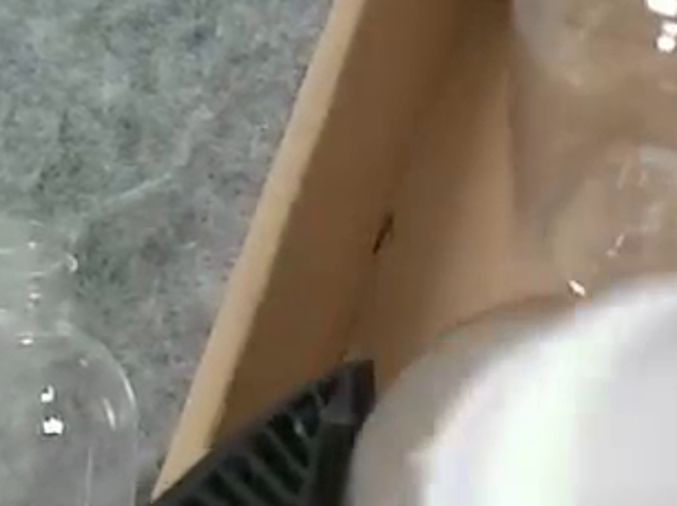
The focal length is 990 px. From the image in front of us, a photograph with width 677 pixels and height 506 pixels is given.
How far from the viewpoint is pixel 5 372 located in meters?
0.198

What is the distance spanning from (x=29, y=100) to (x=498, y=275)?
10.6cm

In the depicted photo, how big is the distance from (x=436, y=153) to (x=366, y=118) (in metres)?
0.032

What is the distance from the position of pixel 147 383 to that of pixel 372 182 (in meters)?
0.056

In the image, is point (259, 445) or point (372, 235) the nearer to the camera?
point (259, 445)

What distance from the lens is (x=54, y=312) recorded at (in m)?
0.202

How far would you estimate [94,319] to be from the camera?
0.200 meters

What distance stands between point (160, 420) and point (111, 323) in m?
0.022

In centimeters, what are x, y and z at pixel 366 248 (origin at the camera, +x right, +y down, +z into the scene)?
(0.5, -0.1, 18.7)

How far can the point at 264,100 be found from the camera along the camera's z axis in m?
0.215

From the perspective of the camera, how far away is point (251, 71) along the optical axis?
0.218 m

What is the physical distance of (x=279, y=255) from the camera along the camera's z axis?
15.0cm

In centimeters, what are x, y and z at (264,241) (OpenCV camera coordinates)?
(-1.1, -0.2, 14.9)

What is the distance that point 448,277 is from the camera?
0.189 m

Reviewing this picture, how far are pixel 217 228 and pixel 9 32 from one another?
0.226 feet

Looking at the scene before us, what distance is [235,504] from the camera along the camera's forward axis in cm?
10.5

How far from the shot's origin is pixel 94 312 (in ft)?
0.658

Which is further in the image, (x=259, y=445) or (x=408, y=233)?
(x=408, y=233)

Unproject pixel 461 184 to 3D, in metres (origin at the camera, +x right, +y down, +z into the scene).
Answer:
(0.024, -0.014, 0.196)
